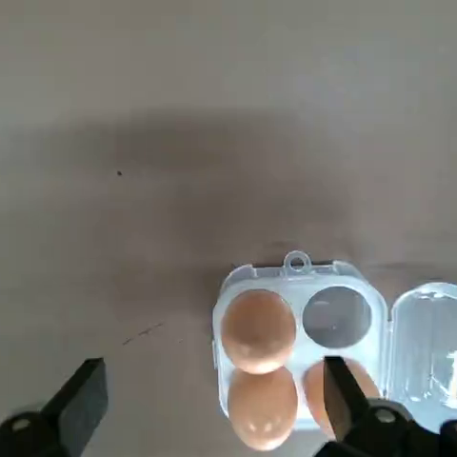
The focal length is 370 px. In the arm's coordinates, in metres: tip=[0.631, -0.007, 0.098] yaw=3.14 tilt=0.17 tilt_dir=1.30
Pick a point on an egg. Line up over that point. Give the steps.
Egg: pixel (263, 400)
Going straight down, the gripper lands at: (228, 294)
Gap right in the picture ~ 0.020 m
Gap up in the picture ~ -0.060 m
Picture right, in the arm's axes = (cos(yaw), sin(yaw)) = (cos(3.14), sin(3.14)) = (-1.000, 0.002)
Picture up, in the arm's axes = (-sin(yaw), cos(yaw)) = (-0.002, -1.000)
Move = gap right * picture right + gap up * picture up = 0.020 * (-1.000, 0.002) + (-0.060) * (-0.002, -1.000) = (-0.020, 0.060) m
New position = tip + move = (0.631, -0.007) + (-0.020, 0.060) = (0.611, 0.053) m
Length of the move = sqrt((-0.020)**2 + 0.060**2) = 0.063 m
Already lined up (within 0.02 m)? 0.063 >= 0.02, so no
